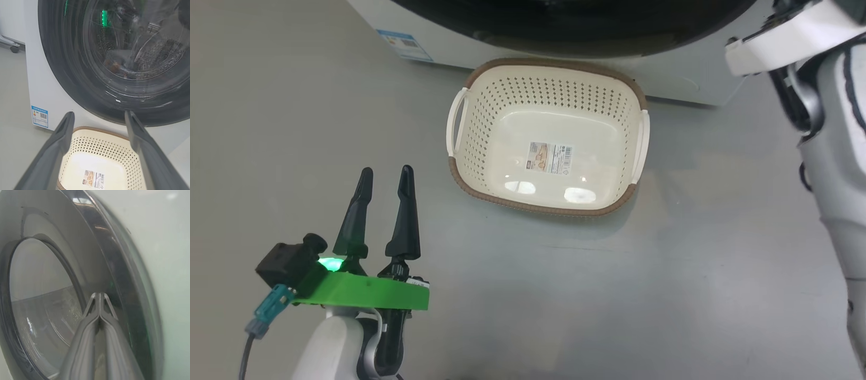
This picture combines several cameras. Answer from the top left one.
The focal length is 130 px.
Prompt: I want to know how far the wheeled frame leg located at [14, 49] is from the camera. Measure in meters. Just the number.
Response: 0.945

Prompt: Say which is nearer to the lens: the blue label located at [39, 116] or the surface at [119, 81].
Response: surface at [119, 81]

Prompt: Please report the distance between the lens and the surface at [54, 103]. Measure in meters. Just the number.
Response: 0.431

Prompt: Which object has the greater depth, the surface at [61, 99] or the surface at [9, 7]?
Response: surface at [9, 7]

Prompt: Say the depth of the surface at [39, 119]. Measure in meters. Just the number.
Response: 0.479

